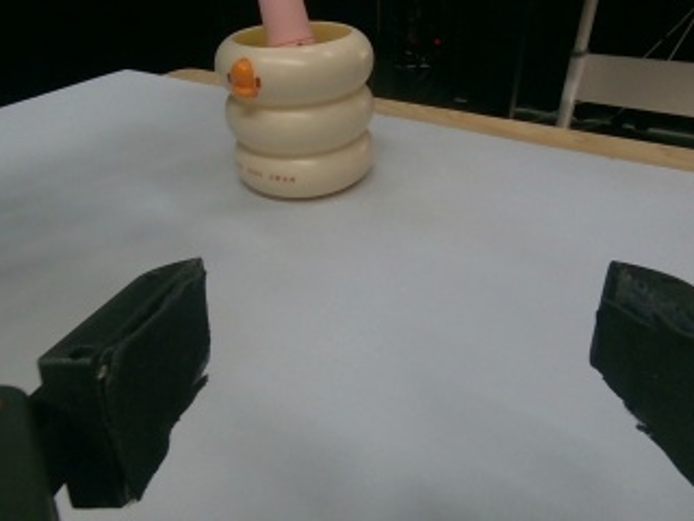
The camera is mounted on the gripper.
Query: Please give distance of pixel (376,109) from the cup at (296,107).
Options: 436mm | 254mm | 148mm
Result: 254mm
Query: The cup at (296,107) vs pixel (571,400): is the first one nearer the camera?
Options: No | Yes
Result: No
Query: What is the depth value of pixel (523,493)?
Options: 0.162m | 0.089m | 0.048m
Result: 0.162m
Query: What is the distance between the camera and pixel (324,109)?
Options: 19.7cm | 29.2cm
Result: 29.2cm
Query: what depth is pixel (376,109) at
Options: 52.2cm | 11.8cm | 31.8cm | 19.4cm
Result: 52.2cm
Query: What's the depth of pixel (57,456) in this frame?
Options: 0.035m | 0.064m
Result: 0.064m
